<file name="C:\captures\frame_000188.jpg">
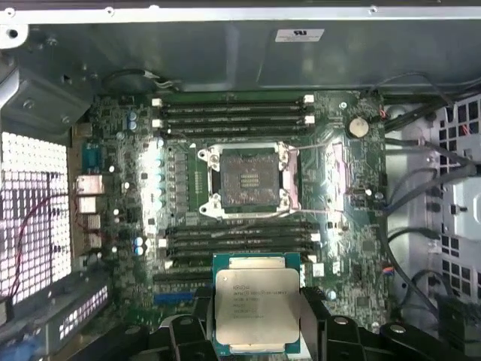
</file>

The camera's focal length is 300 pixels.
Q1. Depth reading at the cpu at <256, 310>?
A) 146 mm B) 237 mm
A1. A

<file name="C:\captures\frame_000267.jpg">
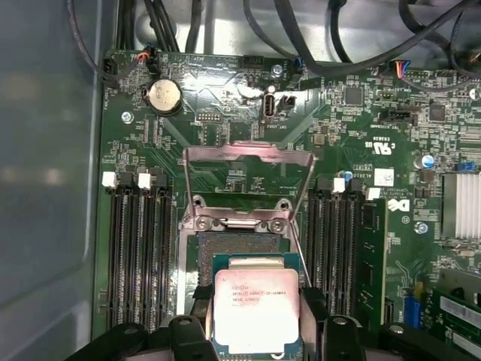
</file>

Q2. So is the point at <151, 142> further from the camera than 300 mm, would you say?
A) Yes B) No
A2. B

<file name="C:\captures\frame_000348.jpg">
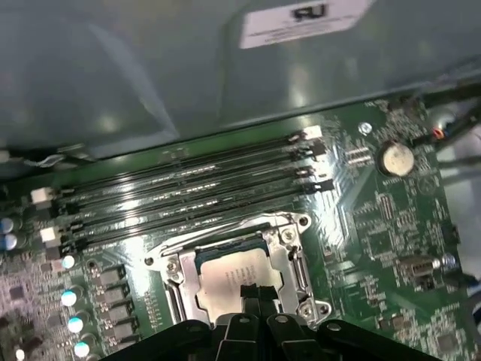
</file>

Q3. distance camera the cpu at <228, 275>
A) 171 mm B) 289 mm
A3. A

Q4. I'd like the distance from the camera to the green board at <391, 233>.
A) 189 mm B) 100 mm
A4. A

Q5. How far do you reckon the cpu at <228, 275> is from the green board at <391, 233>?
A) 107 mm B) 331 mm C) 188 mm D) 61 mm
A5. A

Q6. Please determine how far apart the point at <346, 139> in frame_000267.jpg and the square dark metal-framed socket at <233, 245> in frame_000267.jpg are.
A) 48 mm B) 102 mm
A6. B

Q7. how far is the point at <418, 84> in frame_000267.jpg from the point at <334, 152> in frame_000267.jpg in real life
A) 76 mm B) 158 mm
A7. A

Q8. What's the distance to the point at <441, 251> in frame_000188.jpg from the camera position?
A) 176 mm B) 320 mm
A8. B

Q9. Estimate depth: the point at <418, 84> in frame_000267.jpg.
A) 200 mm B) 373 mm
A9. A

